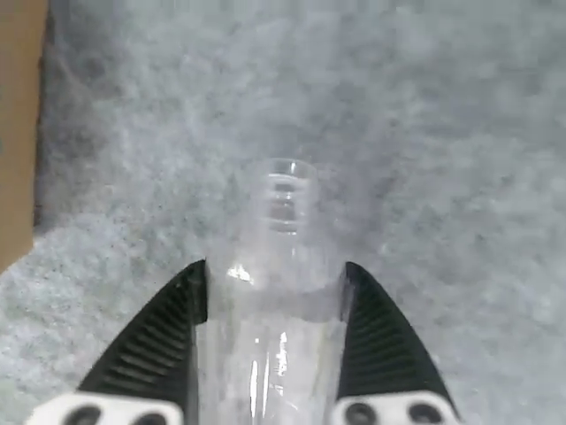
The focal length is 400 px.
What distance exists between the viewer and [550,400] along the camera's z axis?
17.1cm

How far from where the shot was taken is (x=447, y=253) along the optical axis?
0.469ft

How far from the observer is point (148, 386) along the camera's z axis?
83mm

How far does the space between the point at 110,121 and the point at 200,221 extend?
0.043 meters

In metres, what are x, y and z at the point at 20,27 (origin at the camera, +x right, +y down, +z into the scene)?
(-0.073, -0.050, 0.107)

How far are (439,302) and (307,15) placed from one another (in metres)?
0.112

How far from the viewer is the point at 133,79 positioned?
0.412 ft

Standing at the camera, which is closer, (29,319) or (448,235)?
(448,235)

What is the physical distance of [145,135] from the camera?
0.427ft

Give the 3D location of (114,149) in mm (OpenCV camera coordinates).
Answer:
(-58, -21, 132)

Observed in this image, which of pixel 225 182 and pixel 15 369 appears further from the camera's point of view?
pixel 15 369

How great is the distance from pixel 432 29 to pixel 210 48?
0.069 metres

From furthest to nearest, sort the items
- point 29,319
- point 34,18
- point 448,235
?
point 29,319, point 448,235, point 34,18

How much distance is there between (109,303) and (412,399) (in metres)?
0.123

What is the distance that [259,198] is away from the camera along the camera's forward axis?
0.440 feet

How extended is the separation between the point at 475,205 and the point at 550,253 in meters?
0.035

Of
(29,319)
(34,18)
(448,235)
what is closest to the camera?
(34,18)

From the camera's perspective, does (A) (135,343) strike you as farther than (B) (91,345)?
No

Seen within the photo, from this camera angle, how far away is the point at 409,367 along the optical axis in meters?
0.090

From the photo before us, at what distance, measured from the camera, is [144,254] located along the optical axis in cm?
14.7

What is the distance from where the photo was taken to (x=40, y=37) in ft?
0.386

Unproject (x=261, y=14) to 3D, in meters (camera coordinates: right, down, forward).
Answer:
(-0.009, -0.061, 0.124)

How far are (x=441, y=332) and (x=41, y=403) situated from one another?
0.589 feet
